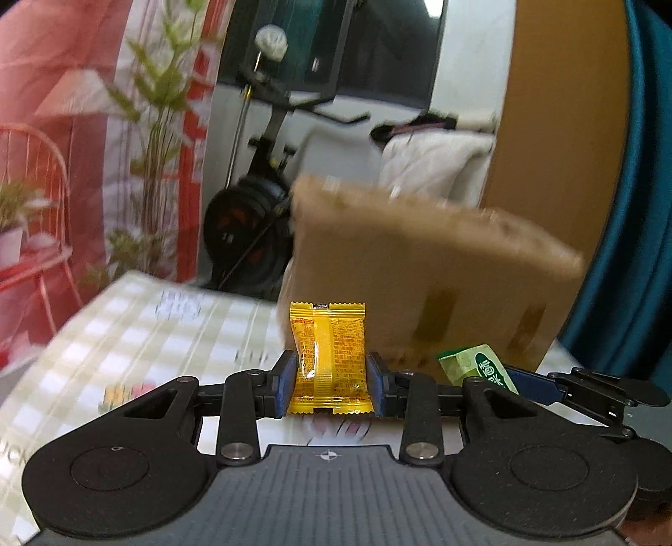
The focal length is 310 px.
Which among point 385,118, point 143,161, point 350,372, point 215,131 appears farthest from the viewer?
point 215,131

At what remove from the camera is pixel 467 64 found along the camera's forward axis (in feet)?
3.27

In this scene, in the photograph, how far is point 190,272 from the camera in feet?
3.65

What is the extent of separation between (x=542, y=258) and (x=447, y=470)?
0.25 m

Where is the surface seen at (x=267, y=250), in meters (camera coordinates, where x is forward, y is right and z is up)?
(1.294, -0.284, 0.147)

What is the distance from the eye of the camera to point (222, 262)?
1413 mm

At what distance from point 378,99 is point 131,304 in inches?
55.57

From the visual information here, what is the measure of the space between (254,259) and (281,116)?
622 mm

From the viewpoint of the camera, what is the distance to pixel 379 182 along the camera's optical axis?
91.3cm

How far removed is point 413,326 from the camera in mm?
247

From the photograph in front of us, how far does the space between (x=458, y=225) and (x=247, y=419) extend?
0.21 m

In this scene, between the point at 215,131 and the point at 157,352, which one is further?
the point at 215,131

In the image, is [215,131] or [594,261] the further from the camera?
[215,131]

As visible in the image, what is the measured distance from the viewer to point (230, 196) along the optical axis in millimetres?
1278

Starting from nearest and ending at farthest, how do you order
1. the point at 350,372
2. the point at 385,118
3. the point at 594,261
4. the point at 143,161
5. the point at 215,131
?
the point at 350,372, the point at 594,261, the point at 143,161, the point at 385,118, the point at 215,131

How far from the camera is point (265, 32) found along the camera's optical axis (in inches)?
50.27

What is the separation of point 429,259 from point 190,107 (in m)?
0.97

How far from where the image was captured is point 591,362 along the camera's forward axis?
568 millimetres

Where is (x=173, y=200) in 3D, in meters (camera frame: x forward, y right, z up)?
(0.921, -0.537, 0.281)

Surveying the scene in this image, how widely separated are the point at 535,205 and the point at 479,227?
0.50 meters

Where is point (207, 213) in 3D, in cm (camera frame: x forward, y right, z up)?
(138.2, -60.6, 34.3)

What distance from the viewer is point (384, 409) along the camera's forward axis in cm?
9.7
